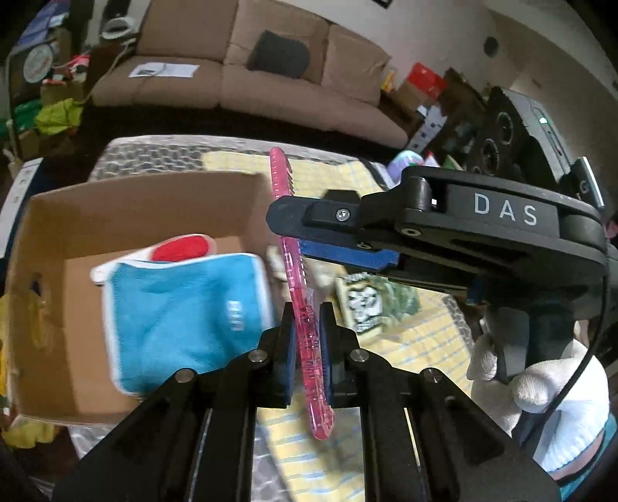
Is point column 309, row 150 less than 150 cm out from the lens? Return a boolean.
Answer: true
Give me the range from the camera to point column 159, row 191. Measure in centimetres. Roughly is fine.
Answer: I'd say 26 cm.
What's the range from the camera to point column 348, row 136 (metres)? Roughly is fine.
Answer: 1.25 m, roughly.
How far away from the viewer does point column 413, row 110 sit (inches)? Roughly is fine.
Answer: Around 69 in.
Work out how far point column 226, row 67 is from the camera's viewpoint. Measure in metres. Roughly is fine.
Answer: Looks like 0.96 m.
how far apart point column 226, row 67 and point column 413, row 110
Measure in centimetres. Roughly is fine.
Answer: Just about 165 cm.
